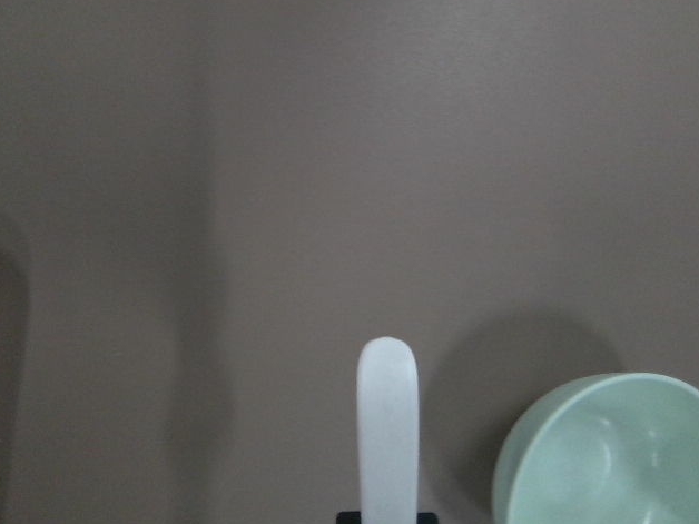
Question: From this vantage point, how far off is point column 393, row 247? Tell me briefly.
Answer: About 11.3 in.

Question: Distance of point column 150, row 389 relative to point column 19, row 248? Tell me briefly.
Answer: I get 3.7 in.

Question: Estimate the camera's range to point column 515, row 433. Tell me briefly.
Answer: The depth is 10.7 in.

